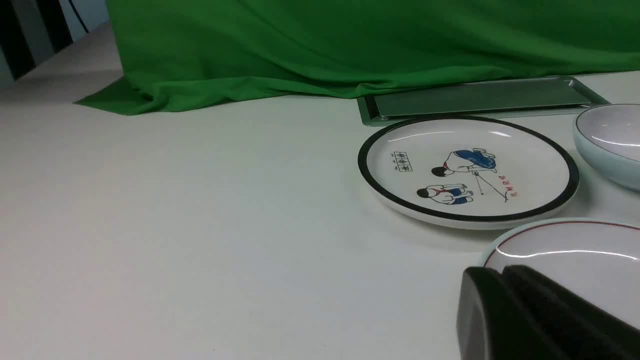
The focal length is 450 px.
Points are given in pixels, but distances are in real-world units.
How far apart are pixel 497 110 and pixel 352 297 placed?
0.337 metres

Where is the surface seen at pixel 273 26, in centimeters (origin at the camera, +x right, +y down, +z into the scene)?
(-6.2, -20.9, 59.4)

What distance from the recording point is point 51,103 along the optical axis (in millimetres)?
701

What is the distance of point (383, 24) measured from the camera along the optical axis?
0.591 metres

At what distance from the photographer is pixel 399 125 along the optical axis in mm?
482

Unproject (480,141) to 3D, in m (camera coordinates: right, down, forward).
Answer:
(0.165, -0.046, 0.467)

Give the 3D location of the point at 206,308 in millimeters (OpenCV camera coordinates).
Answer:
(-80, 86, 318)

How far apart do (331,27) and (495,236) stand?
0.365m

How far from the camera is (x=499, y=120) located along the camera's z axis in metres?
0.476

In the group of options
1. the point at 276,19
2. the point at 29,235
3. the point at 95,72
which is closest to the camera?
the point at 29,235

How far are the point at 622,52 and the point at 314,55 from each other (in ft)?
1.358

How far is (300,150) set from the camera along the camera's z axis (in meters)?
0.502

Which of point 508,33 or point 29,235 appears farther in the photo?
point 508,33

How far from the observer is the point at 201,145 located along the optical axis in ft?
1.752

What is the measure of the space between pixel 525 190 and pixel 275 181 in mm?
230

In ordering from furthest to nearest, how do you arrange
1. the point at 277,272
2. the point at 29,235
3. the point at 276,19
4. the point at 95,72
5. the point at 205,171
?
the point at 95,72, the point at 276,19, the point at 205,171, the point at 29,235, the point at 277,272

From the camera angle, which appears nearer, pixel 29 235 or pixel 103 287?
pixel 103 287

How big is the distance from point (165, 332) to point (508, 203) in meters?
0.283

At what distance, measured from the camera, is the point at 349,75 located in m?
0.622

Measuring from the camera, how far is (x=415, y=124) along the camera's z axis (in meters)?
0.487

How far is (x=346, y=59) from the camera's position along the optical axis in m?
0.617

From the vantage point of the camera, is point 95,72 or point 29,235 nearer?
point 29,235

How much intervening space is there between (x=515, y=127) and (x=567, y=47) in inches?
9.13
